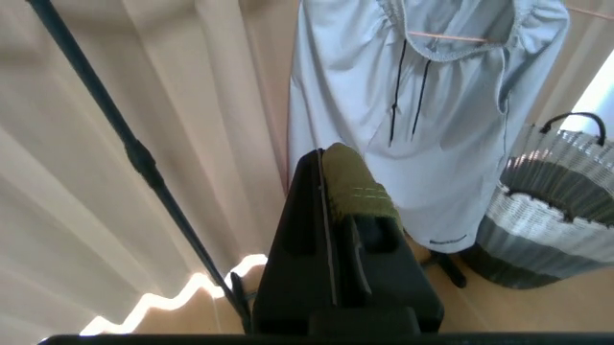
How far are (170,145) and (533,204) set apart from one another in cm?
91.5

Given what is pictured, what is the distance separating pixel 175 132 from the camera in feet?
2.264

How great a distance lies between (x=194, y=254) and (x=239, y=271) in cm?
24.6

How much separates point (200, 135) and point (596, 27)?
1.210 m

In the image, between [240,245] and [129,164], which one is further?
[240,245]

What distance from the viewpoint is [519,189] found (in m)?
1.149

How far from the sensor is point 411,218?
0.873 meters

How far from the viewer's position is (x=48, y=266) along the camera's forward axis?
0.816 metres

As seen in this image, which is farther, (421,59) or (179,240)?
(179,240)

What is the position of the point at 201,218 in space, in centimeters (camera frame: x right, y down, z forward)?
(-30.0, 13.8, 92.1)

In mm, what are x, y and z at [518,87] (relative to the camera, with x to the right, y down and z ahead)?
(371, -146, 537)

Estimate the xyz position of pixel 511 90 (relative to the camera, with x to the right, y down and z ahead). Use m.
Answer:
(0.366, -0.144, 0.547)

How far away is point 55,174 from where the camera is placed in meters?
0.652

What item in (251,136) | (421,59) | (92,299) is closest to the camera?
(421,59)

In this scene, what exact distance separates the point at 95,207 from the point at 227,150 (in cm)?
34.1

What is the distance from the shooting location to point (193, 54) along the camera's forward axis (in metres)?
0.601

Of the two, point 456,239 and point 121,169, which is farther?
point 456,239

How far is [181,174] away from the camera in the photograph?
0.780 meters

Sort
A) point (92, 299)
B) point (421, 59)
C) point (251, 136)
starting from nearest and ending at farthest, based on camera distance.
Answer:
point (421, 59)
point (251, 136)
point (92, 299)

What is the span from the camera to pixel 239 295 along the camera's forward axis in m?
1.141

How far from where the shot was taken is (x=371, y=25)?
57.7cm

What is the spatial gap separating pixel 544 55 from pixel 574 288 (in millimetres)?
1008

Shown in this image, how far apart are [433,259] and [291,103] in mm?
865
